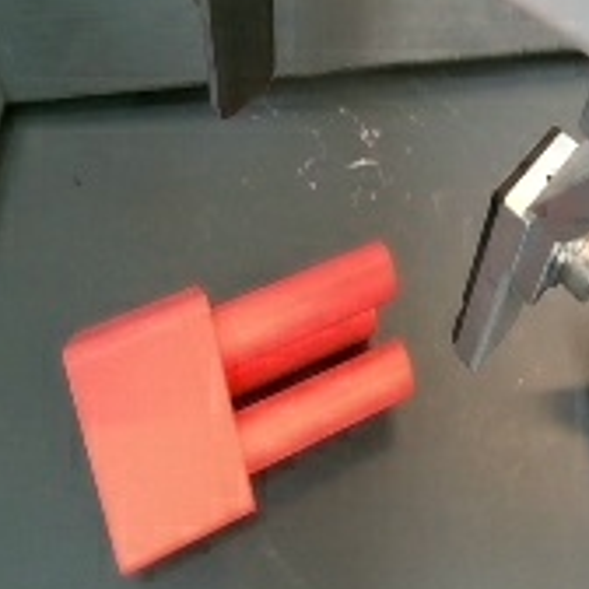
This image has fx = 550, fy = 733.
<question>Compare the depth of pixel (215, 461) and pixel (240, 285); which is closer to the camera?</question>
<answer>Pixel (215, 461).</answer>
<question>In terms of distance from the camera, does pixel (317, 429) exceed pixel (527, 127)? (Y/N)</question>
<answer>N.</answer>
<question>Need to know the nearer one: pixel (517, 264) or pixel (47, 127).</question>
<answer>Pixel (517, 264).</answer>
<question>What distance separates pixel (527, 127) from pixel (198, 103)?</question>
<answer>About 16.3 cm.</answer>
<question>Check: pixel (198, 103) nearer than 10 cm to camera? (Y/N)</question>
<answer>N.</answer>
